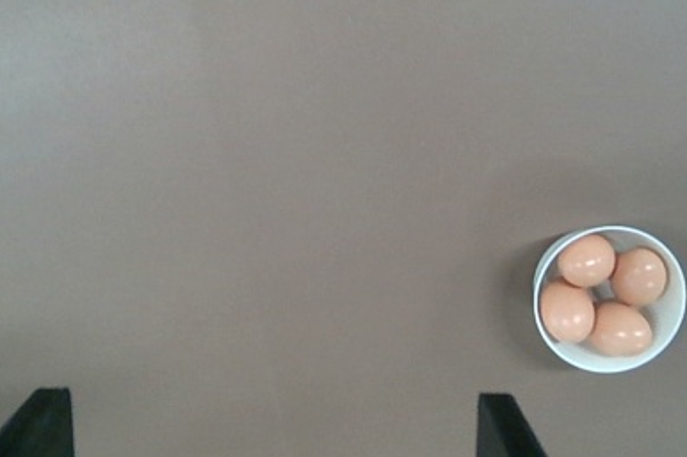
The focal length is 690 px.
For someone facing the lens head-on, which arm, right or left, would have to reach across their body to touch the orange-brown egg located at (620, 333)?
right
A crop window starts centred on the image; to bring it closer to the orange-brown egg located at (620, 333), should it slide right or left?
right
